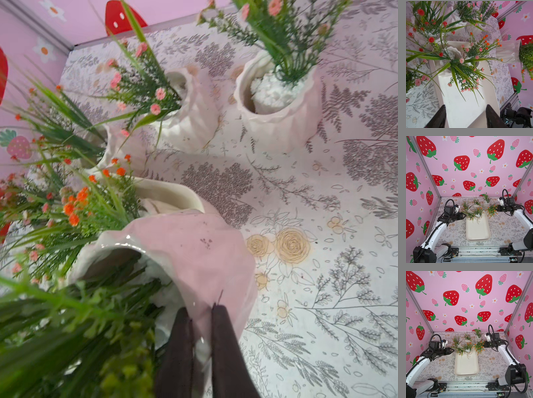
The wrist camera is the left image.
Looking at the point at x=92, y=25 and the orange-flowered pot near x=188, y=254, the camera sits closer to the orange-flowered pot near x=188, y=254.
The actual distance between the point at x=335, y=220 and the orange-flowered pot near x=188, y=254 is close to 22 cm.
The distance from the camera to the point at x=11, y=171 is 67 cm.
